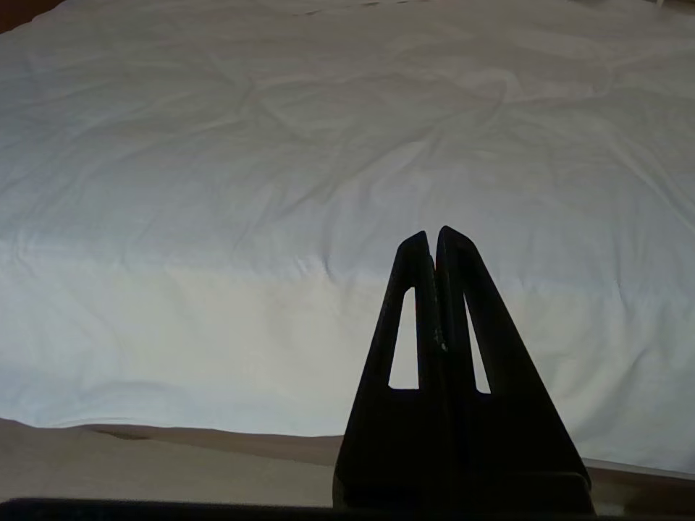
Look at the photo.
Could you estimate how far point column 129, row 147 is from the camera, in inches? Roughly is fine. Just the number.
20
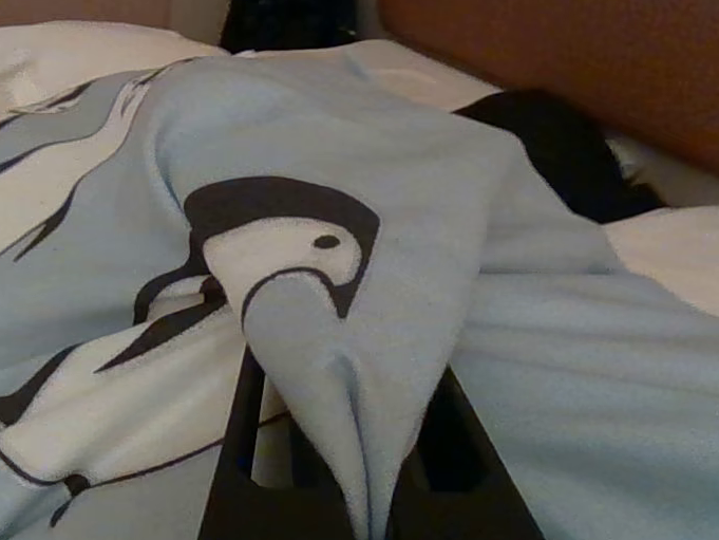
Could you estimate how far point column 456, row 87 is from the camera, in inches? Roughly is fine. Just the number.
50
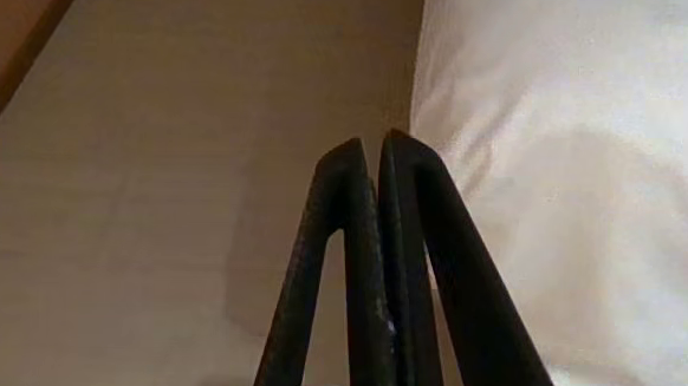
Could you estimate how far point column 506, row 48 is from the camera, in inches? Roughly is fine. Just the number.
18
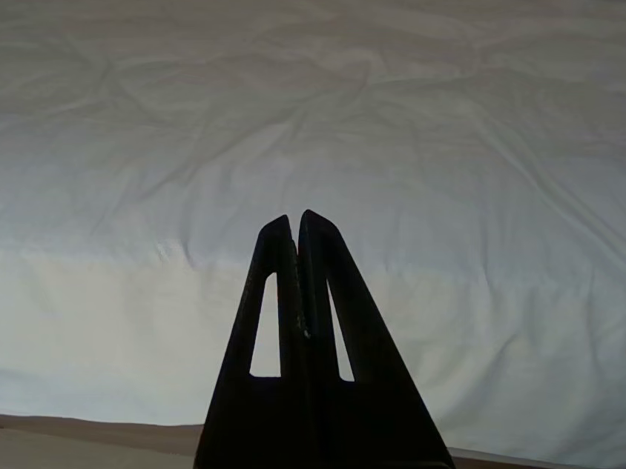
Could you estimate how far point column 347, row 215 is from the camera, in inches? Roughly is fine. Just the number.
15
